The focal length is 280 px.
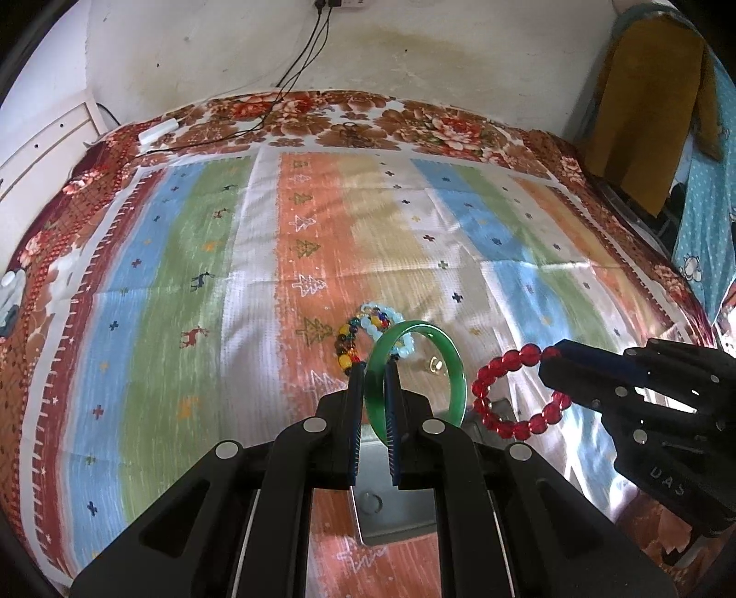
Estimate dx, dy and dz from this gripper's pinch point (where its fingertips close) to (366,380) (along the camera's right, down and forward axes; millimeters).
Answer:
(-3, -2, -12)

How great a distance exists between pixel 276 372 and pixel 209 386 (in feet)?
0.236

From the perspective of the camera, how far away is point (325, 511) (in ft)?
0.620

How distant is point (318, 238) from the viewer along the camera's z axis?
1.328 feet

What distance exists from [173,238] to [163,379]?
242 millimetres

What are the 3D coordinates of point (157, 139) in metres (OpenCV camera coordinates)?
(-0.663, -0.504, 0.564)

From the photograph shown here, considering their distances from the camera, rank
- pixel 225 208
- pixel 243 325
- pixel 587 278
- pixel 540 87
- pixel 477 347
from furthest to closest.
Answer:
pixel 540 87
pixel 587 278
pixel 225 208
pixel 477 347
pixel 243 325

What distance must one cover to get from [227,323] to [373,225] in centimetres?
26.8

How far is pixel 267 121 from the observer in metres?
0.662

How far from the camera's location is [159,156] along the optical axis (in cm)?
52.0

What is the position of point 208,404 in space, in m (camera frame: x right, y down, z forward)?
(-0.158, 0.097, 0.227)

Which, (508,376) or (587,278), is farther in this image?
(587,278)

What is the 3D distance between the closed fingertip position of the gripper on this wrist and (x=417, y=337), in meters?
0.202

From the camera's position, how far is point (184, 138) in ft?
1.894

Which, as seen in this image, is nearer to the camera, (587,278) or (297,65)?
(587,278)

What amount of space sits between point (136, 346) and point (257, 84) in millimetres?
905

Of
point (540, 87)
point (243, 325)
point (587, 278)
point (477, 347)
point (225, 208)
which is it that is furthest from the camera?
point (540, 87)

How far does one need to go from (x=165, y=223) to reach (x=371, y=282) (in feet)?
1.213

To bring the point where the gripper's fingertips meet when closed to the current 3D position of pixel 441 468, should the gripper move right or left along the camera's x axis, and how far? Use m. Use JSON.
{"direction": "right", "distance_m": 0.018}

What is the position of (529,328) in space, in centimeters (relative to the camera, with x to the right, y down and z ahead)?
(22.2, 3.5, 35.6)

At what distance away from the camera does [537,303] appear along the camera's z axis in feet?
1.275

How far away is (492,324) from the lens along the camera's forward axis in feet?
1.141

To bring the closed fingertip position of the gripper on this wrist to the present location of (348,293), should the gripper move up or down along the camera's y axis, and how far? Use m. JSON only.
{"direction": "up", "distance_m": 0.048}

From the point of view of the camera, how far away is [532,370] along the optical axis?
1.040 ft

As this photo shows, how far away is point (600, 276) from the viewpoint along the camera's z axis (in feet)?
1.605

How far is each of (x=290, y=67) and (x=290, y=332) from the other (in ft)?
2.965
